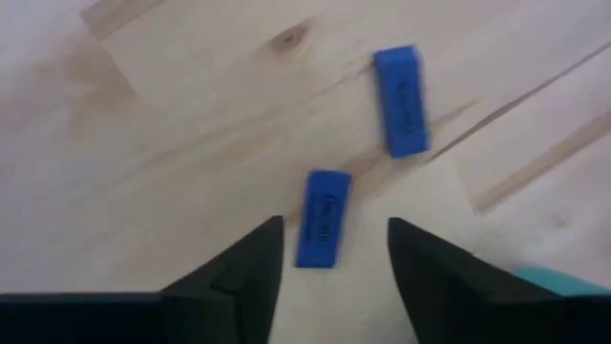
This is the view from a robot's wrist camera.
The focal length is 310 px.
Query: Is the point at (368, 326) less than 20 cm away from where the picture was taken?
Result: yes
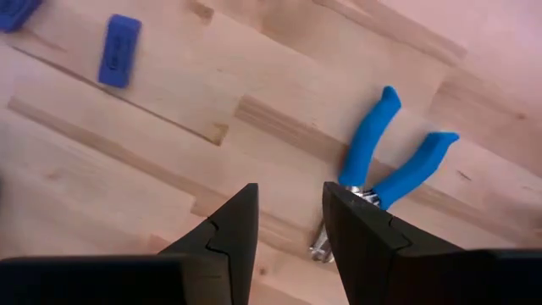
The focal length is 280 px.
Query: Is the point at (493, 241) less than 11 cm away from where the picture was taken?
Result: no
